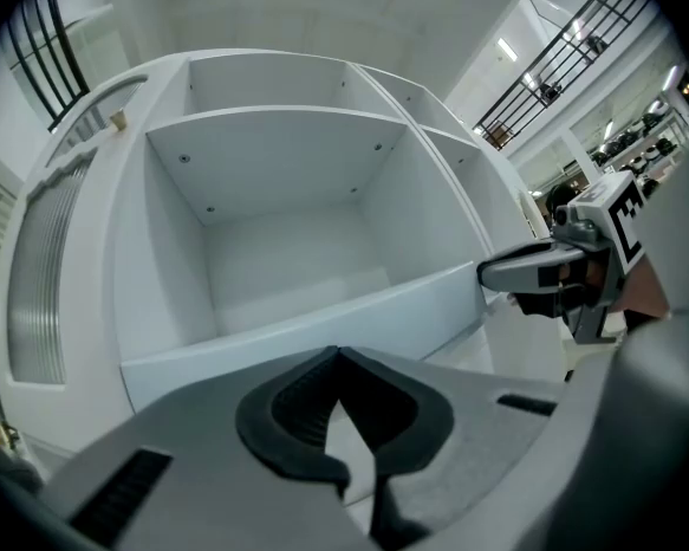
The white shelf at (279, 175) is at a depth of 27.4 centimetres.
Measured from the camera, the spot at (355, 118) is 20.9 centimetres away.
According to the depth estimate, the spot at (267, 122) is 17.2 centimetres from the camera.
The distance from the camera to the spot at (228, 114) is 13.9 centimetres.
